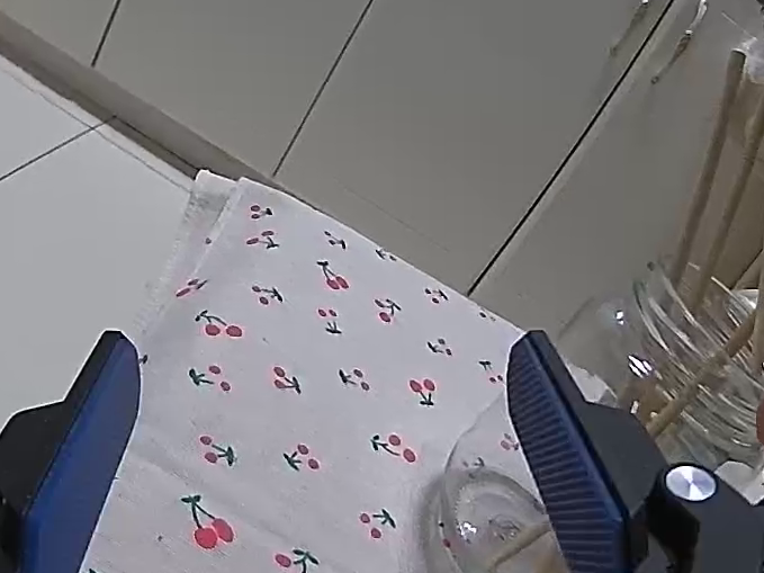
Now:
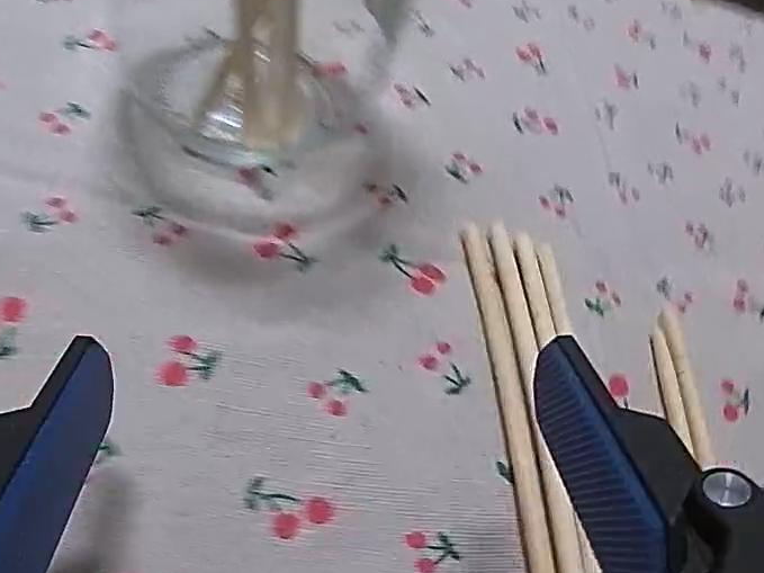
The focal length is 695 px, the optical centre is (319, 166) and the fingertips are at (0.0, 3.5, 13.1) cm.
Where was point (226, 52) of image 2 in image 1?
[531, 524]
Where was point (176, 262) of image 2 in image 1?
out of view
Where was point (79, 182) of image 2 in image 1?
out of view
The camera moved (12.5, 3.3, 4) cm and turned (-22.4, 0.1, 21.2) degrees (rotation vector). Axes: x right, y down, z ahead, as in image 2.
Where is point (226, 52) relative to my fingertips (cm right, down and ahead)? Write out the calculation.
Match in image 1: (531, 524)
Lens distortion: too large to triangulate
Depth ≈ 18.6 cm
Right of the camera = (x - centre x) * depth / focal length = (226 - 319) * 18.6 / 695 = -2.5 cm
Down from the camera = (y - centre y) * depth / focal length = (52 - 166) * 18.6 / 695 = -3.1 cm
From the fingertips = (right, down, depth) - fingertips = (-2.5, -3.1, 18.6) - (0.0, 3.5, 13.1) = (-2.5, -6.6, 5.5) cm
Is that point where the fingertips would close? no
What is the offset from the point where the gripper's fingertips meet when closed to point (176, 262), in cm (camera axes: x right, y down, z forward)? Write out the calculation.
Match in image 1: out of view, so can't triangulate
Depth ≈ 17.5 cm
Right of the camera = (x - centre x) * depth / focal length = (176 - 319) * 17.5 / 695 = -3.6 cm
Down from the camera = (y - centre y) * depth / focal length = (262 - 166) * 17.5 / 695 = 2.4 cm
From the fingertips = (right, down, depth) - fingertips = (-3.6, 2.4, 17.5) - (0.0, 3.5, 13.1) = (-3.6, -1.1, 4.4) cm
Is that point where the fingertips would close? no
